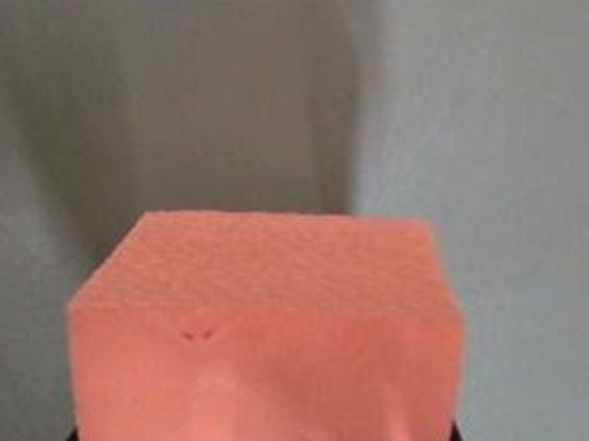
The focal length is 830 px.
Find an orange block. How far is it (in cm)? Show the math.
Location: (266, 358)
Edges: (80, 432), (448, 432)
Size in the image = 448 - 80 = 368 px
Physical size ~ 5.5 cm
Depth = focal length * physical size / size in the image = 830 * 5.5 / 368 = 12.4 cm
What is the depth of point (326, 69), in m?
0.204
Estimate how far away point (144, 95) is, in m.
0.199
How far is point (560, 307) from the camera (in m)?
0.234
